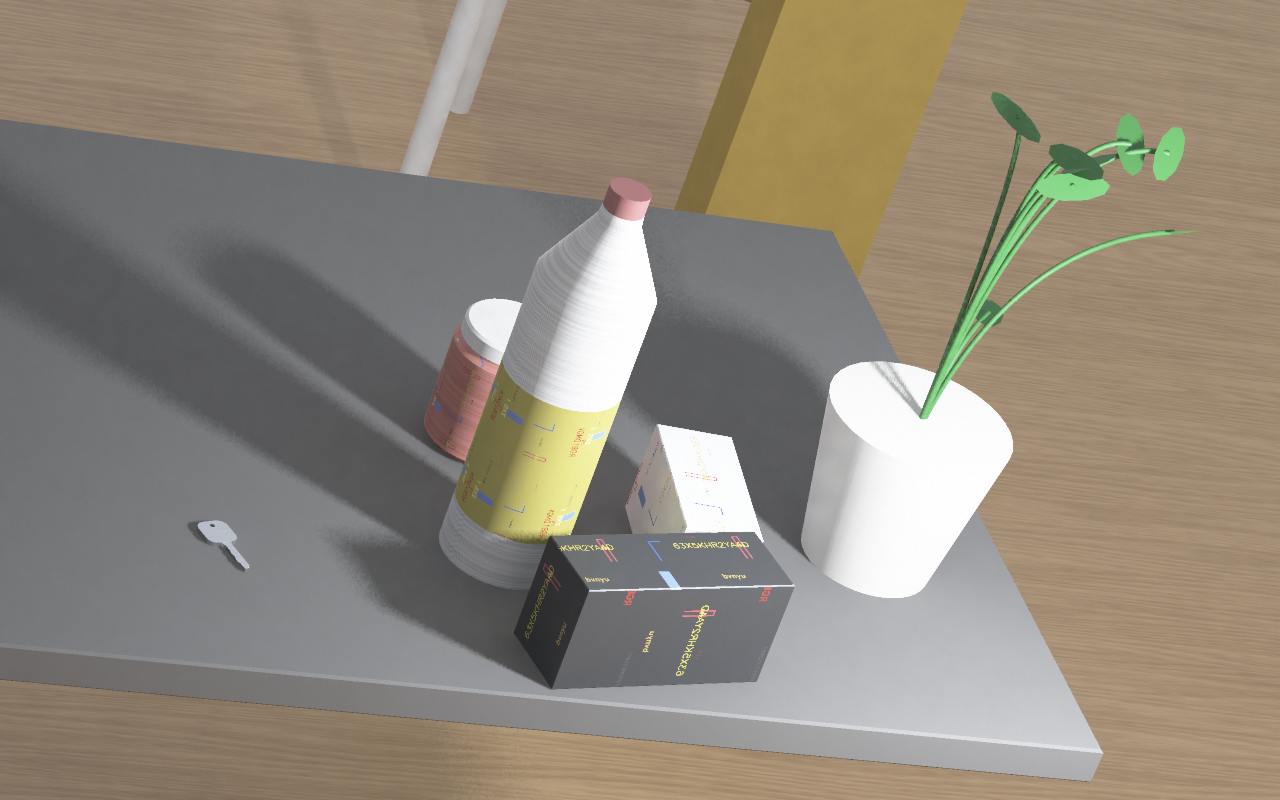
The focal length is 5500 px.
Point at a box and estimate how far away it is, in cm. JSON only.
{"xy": [653, 609], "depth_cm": 379.3}
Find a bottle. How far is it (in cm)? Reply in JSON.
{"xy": [554, 394], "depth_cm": 380.2}
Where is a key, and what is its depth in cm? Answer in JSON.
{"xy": [221, 539], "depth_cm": 381.7}
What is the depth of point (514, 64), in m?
6.135
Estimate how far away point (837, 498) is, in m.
3.998
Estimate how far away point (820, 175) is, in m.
5.217
